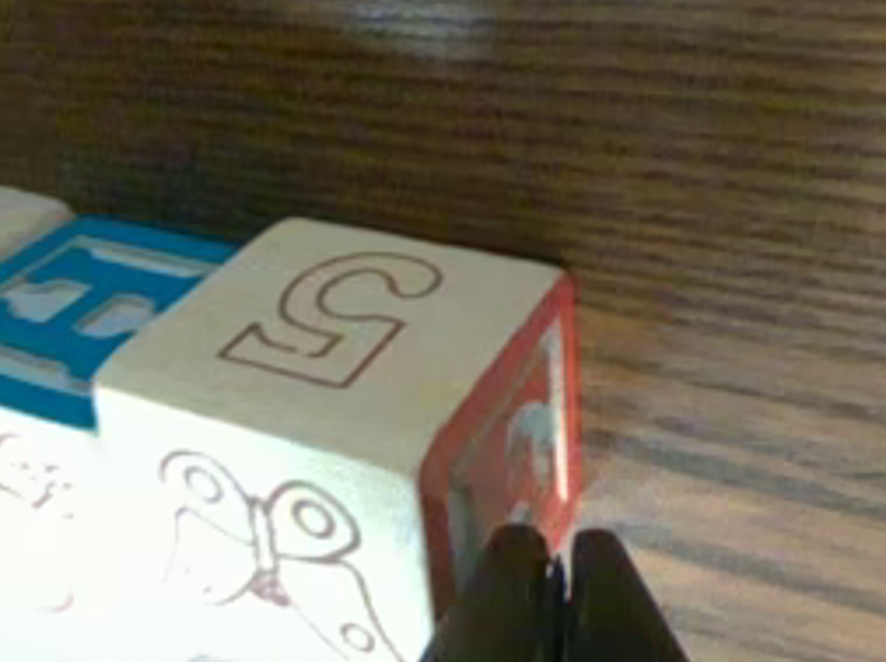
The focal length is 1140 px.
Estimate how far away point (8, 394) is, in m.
0.100
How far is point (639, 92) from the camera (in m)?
0.095
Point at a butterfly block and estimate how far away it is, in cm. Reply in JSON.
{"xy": [337, 401], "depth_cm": 8.8}
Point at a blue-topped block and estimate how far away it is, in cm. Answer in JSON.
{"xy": [12, 341], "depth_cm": 10.6}
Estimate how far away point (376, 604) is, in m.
0.088
